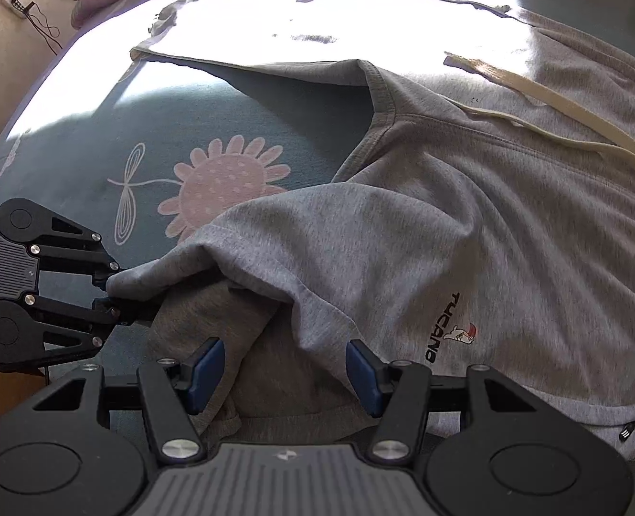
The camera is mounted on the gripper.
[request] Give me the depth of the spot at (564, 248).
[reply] 21 cm
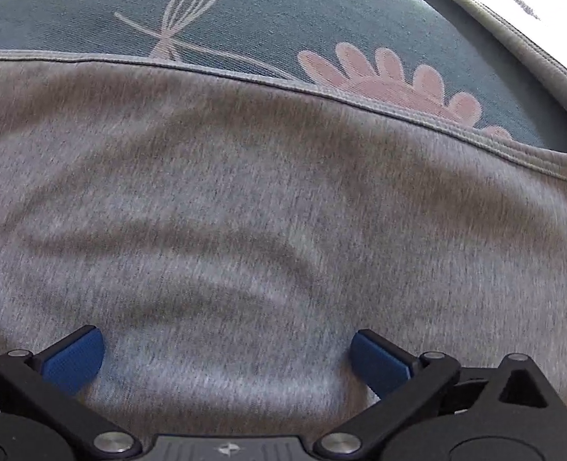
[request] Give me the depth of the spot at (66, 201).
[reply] 16 cm
